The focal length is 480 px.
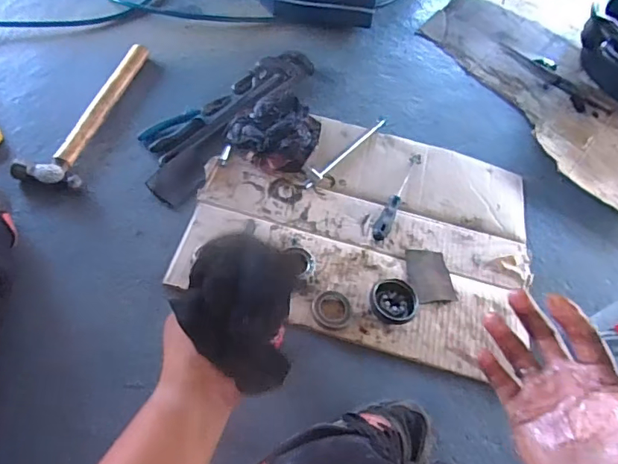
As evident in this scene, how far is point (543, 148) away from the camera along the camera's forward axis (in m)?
0.991

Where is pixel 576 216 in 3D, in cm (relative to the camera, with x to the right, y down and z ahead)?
(49.4, -2.8, 93.8)

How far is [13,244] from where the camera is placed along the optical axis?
0.712m

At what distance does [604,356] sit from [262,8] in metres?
1.005

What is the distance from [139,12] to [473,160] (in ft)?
2.689

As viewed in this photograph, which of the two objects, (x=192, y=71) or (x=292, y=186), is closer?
(x=292, y=186)

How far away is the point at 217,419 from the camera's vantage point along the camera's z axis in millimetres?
391

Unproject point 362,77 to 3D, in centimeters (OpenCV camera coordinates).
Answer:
(11.9, -34.5, 109.3)

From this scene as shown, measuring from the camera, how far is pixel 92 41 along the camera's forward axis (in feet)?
3.388

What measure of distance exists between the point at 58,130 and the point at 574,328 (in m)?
0.874

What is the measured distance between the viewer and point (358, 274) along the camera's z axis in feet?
2.632

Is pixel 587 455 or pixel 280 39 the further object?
pixel 280 39

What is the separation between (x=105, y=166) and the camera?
85.3cm

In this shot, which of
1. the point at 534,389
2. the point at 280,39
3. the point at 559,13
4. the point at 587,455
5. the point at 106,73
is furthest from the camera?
the point at 559,13

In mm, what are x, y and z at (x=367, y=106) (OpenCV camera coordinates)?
(122, -264, 1026)

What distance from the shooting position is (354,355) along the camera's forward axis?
72.5cm

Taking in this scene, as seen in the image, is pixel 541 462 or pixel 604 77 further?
pixel 604 77

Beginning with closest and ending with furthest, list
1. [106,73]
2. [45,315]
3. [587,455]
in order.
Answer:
[587,455], [45,315], [106,73]

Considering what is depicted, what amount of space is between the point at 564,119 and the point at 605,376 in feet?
2.841

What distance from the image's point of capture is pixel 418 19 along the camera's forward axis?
1.244 metres

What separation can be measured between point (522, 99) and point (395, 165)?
16.00 inches

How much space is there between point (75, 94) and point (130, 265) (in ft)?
1.361

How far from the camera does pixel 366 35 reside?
1158 mm
